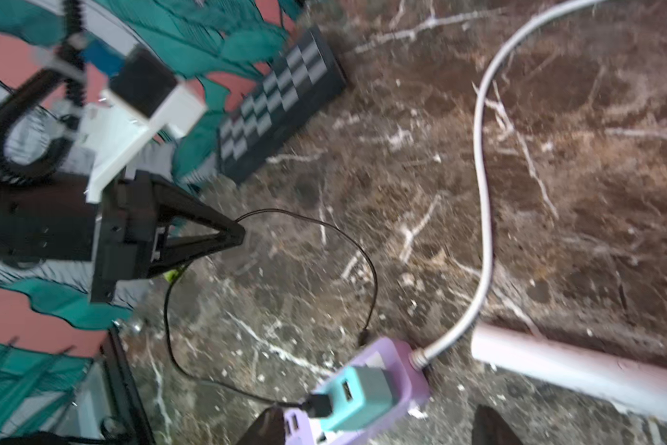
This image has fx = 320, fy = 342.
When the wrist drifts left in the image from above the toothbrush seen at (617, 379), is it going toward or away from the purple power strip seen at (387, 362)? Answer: toward
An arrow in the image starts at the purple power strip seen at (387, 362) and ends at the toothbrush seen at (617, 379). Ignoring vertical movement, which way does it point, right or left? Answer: right
